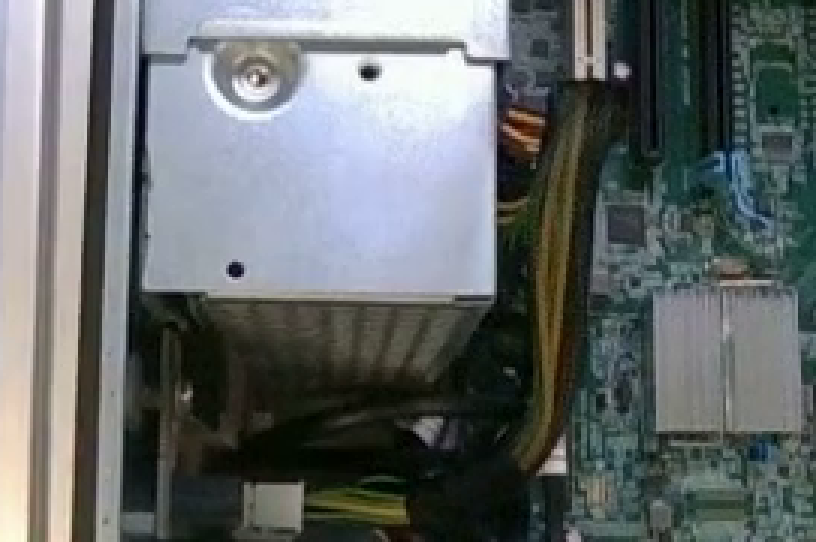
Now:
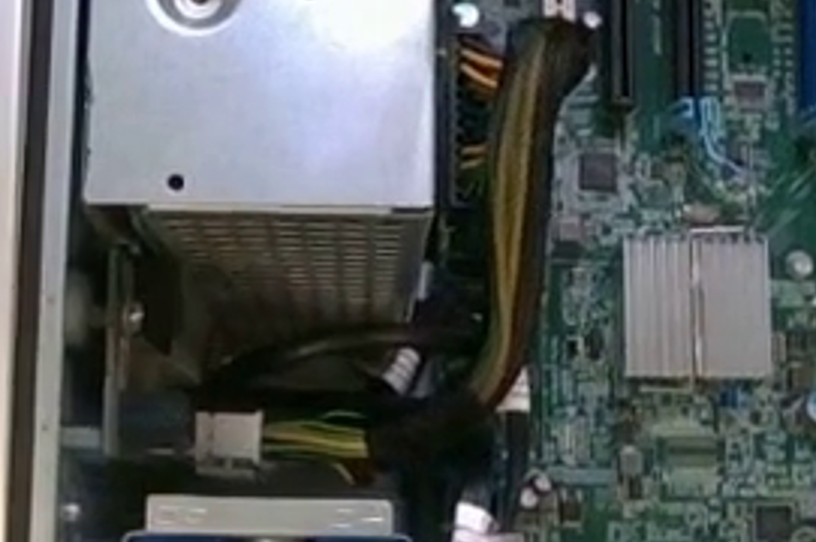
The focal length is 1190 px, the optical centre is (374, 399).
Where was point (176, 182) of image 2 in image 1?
[235, 270]
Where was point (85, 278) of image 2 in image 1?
[138, 360]
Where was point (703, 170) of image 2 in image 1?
[731, 222]
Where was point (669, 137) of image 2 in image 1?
[698, 189]
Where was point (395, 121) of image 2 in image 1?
[457, 208]
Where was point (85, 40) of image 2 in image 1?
[143, 123]
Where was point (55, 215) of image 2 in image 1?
[115, 303]
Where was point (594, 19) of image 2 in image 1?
[624, 70]
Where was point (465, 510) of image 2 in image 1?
out of view
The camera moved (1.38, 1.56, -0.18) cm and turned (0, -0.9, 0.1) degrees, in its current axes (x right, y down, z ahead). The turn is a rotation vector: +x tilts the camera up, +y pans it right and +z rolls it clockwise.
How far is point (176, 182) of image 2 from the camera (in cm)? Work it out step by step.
Match in image 1: (235, 270)
Lens distortion: small
Without the rotation = (235, 270) rotated by (0, 0.9, -0.1) degrees = (254, 270)
Shift in y = 270 - 182 = 88 px
Pixels from centre = 270 - 399 = -129 px
Depth = (focal length × move down - pixels from centre × move ahead) / shift = (1190 × 1.56 - (-129) × (-0.18)) / 88 = (1856.4 - 23.22) / 88 = 1833.18 / 88 = 20.8 cm
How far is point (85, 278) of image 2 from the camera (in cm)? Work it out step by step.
Match in image 1: (138, 360)
Lens distortion: small
Without the rotation = (138, 360) rotated by (0, 0.9, -0.1) degrees = (157, 361)
Shift in y = 361 - 278 = 83 px
Pixels from centre = 361 - 399 = -38 px
Depth = (focal length × move down - pixels from centre × move ahead) / shift = (1190 × 1.56 - (-38) × (-0.18)) / 83 = (1856.4 - 6.84) / 83 = 1849.56 / 83 = 22.3 cm
